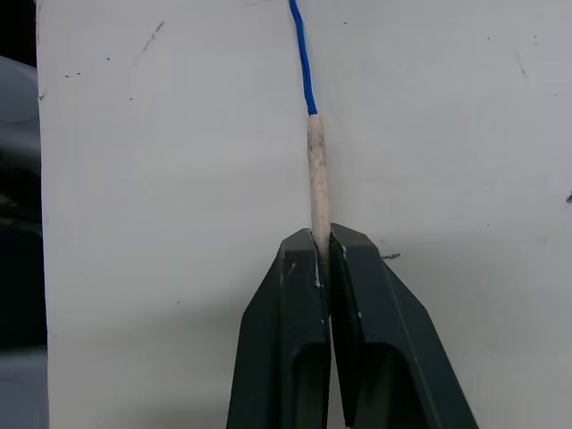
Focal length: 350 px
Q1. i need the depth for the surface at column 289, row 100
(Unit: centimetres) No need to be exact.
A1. 12

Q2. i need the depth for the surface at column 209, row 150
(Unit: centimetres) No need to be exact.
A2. 11

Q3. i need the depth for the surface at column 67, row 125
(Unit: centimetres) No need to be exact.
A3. 12

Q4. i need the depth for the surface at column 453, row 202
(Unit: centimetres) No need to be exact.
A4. 11

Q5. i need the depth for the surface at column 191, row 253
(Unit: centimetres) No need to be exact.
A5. 10

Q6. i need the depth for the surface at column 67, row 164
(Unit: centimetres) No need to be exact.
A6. 12

